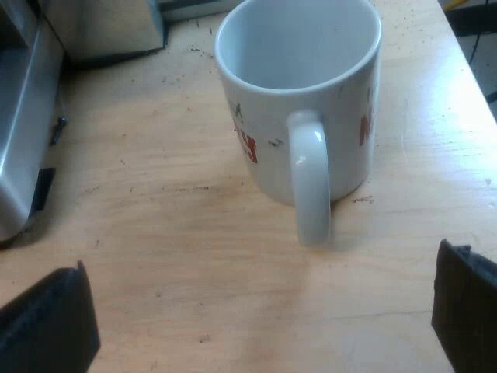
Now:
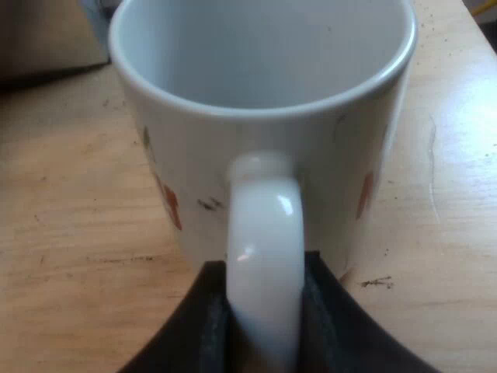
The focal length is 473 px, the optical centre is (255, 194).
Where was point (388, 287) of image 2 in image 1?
[370, 202]
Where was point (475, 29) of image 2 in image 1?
[444, 20]
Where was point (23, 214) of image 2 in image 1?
[112, 160]
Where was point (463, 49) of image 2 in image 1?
[434, 37]
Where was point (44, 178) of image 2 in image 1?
[124, 135]
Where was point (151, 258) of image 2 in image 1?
[207, 187]
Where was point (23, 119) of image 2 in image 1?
[100, 91]
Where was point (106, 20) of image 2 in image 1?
[160, 14]
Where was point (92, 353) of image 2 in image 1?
[174, 246]
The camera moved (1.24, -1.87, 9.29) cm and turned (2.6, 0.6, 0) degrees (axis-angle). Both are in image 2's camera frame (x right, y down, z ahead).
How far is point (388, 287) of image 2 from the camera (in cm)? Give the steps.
Same point in image 1: (370, 202)
Lens distortion: small
With the camera's turn undone = (370, 202) rotated by (-2.6, -0.6, 0) degrees = (365, 223)
Shift in y = 223 - 287 = -64 px
Pixels from centre = 223 - 194 = 29 px
Depth = (focal length * move down - pixels from centre * move ahead) / shift = (473 * (-1.87) - 29 * 9.29) / (-64) = (-884.51 - 269.41) / (-64) = -1153.92 / (-64) = 18.0 cm
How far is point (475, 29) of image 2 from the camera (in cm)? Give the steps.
Same point in image 1: (444, 20)
Lens distortion: small
With the camera's turn undone = (444, 20) rotated by (-2.6, -0.6, 0) degrees = (435, 45)
Shift in x = 435 - 475 = -40 px
Pixels from centre = 435 - 255 = 180 px
Depth = (focal length * move right - pixels from centre * move ahead) / shift = (473 * 1.24 - 180 * 9.29) / (-40) = (586.52 - 1672.2) / (-40) = -1085.68 / (-40) = 27.1 cm
